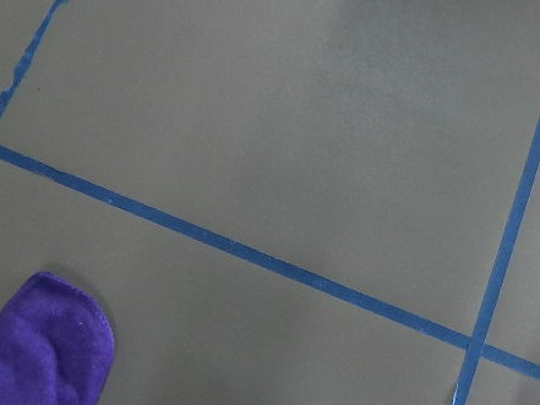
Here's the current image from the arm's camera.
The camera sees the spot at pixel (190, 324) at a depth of 415 mm.
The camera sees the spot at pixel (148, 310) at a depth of 418 mm.
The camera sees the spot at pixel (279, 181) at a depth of 435 mm.
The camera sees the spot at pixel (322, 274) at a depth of 420 mm.
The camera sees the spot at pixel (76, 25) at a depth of 462 mm.
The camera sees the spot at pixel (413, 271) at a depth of 420 mm.
